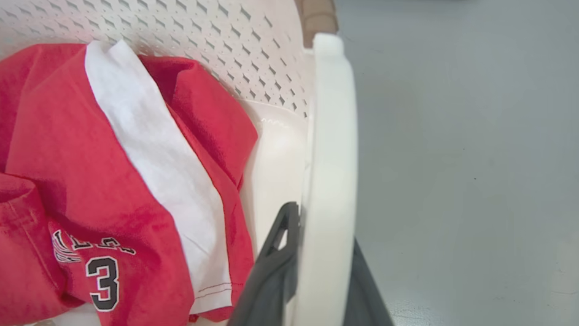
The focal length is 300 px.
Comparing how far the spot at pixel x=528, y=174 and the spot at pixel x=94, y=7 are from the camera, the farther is the spot at pixel x=528, y=174.
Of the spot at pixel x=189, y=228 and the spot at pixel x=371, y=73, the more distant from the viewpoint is the spot at pixel x=371, y=73.
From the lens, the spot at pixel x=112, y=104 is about 16.6 cm away.
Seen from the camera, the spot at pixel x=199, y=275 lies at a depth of 18.3 cm.
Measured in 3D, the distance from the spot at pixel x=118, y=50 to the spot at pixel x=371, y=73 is 17.3 cm.
